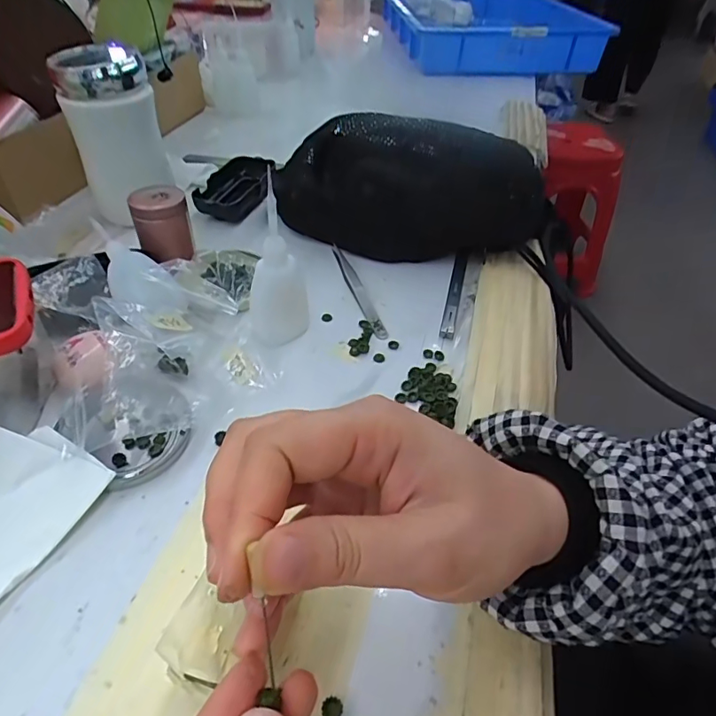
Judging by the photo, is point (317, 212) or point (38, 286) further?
point (317, 212)

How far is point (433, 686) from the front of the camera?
22.1 cm

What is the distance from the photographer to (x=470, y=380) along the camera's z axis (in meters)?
0.351

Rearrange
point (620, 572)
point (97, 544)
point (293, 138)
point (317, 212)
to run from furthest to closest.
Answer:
point (293, 138)
point (317, 212)
point (97, 544)
point (620, 572)

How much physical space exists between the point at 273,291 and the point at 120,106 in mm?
224

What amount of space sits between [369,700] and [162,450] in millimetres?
178

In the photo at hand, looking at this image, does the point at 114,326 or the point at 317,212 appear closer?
the point at 114,326

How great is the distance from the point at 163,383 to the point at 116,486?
75mm

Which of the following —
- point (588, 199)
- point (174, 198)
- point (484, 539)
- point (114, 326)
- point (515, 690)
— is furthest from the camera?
point (588, 199)

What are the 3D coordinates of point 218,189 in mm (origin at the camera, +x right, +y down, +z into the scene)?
(-149, -180, 531)

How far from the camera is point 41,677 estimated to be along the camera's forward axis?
217 mm

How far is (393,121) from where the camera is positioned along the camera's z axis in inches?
18.46

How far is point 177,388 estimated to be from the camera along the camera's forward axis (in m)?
0.331

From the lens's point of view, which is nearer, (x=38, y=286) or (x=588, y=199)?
(x=38, y=286)

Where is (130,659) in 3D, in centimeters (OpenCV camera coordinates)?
(-10.2, 13.6, 22.4)

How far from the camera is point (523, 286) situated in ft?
1.443

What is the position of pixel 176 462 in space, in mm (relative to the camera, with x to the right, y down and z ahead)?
(-108, 62, 297)

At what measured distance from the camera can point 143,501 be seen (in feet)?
0.917

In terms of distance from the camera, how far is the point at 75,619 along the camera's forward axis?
0.769ft

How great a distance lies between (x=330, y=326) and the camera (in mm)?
394

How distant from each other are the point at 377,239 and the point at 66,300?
266 mm

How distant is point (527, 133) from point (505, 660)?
0.767 meters

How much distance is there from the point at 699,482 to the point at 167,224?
0.411 m
